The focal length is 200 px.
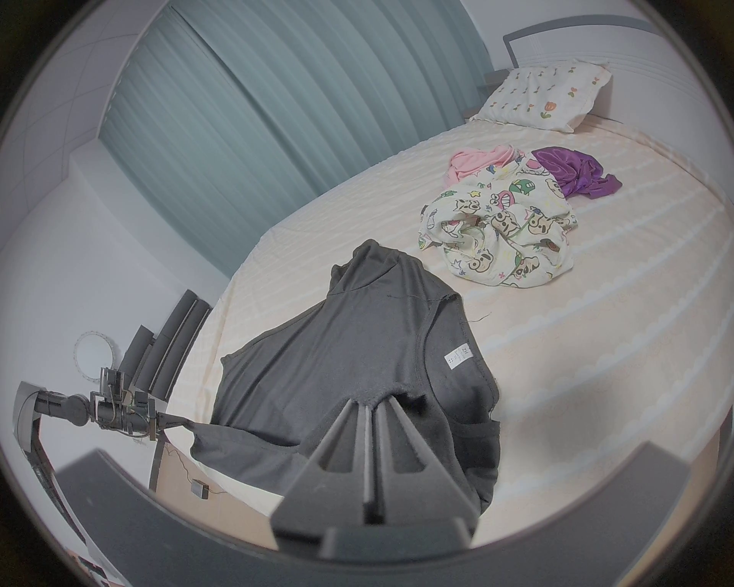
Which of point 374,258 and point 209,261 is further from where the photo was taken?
point 209,261

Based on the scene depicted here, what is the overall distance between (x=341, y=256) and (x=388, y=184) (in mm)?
401

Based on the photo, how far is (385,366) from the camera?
0.256m

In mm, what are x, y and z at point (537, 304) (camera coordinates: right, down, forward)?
(212, 13, 199)

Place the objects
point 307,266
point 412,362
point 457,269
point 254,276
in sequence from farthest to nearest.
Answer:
point 254,276, point 307,266, point 457,269, point 412,362

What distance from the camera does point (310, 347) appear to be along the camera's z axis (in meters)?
0.351

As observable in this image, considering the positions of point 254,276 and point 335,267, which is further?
point 254,276

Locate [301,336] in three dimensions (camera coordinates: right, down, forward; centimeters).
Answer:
(-13.2, 8.6, 38.4)

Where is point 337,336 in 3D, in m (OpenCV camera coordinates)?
(-0.051, 0.073, 0.336)

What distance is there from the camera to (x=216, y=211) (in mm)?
1608

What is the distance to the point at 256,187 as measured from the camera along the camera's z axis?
1.463 metres

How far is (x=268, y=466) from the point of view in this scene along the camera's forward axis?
0.700 feet

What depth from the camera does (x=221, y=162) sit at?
1263 mm

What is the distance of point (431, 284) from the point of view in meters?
0.278

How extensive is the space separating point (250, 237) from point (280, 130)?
1.130 meters

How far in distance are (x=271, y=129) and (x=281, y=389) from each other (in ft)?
5.532

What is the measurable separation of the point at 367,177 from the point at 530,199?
0.866m

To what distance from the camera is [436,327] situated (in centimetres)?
25.5

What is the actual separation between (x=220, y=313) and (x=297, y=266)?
47.0 cm

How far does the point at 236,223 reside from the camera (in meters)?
1.732

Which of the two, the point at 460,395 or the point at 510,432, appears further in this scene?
the point at 460,395

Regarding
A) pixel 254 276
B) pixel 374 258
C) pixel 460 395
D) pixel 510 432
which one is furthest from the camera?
pixel 254 276

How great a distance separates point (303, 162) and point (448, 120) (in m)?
1.117
